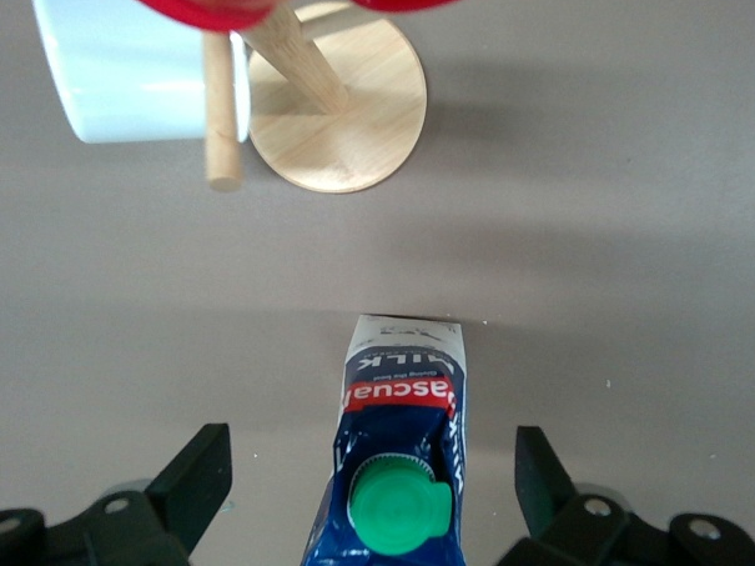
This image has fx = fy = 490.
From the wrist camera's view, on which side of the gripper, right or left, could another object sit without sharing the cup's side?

Right

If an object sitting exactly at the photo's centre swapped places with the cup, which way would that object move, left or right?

Left

